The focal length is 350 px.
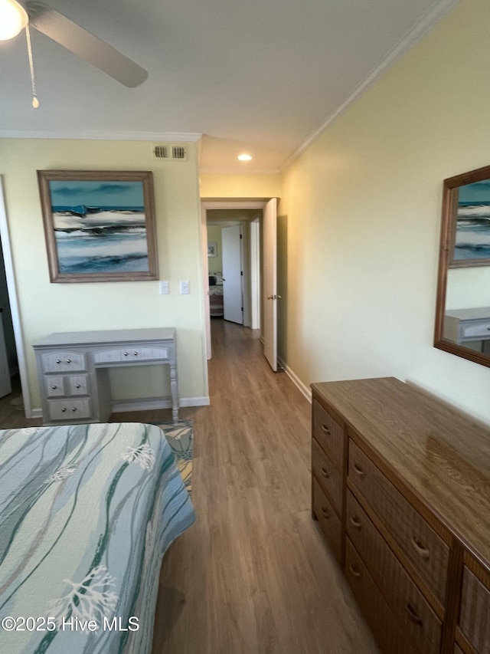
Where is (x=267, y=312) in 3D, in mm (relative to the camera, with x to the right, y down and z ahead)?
(301, -194, 4711)

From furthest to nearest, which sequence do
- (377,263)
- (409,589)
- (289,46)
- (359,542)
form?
(377,263)
(289,46)
(359,542)
(409,589)

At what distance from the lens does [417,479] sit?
3.37ft

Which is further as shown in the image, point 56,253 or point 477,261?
point 56,253

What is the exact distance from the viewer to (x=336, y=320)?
2.75 meters

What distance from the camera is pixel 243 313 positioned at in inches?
292

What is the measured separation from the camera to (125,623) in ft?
2.64

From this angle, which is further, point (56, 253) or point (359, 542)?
point (56, 253)

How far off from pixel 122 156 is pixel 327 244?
188cm

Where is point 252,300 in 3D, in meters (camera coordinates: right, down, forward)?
(0.15, -0.53, 7.06)

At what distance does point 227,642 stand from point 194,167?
3.13m

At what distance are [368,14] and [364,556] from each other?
2192 millimetres

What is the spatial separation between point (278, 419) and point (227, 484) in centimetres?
103

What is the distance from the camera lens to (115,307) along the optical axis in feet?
10.5

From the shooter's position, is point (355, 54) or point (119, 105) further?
point (119, 105)

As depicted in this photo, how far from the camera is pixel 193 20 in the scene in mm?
1525

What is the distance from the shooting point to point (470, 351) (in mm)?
1427

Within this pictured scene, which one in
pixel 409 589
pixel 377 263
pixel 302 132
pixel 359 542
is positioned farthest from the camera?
pixel 302 132

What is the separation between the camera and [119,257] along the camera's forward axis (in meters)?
3.08

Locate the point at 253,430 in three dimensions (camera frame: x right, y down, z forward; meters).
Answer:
(0.07, 0.87, 2.99)

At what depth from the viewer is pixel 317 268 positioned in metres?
3.13

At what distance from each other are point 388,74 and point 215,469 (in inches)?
101

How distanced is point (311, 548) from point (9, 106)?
327 cm
